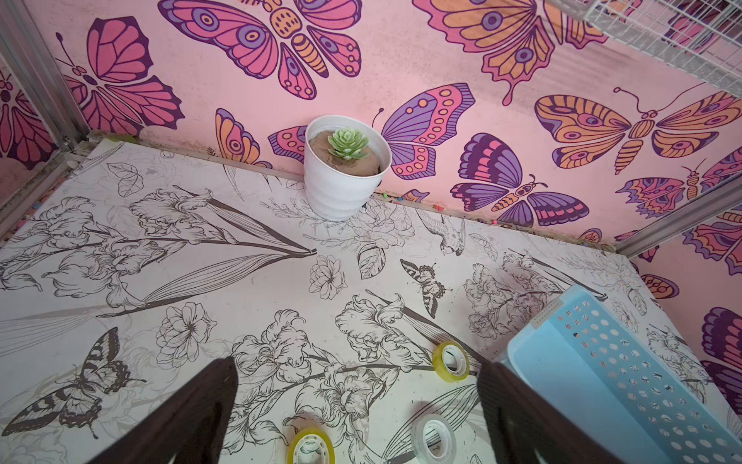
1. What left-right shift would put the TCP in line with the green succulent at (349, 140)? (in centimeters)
Left by 1.4 cm
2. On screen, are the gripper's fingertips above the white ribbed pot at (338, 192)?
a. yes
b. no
b
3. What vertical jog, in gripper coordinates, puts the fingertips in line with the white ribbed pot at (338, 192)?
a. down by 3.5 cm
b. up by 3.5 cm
a
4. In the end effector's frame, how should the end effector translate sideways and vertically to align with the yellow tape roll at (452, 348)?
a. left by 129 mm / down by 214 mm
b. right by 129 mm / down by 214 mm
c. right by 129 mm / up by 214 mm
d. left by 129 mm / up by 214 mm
b
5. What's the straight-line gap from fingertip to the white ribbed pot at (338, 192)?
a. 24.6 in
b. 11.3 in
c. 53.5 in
b
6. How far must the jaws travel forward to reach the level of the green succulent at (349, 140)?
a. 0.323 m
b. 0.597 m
a
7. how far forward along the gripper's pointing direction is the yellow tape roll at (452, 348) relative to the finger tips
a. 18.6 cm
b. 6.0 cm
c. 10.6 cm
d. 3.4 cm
a
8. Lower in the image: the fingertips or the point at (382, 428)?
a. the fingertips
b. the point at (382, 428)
b
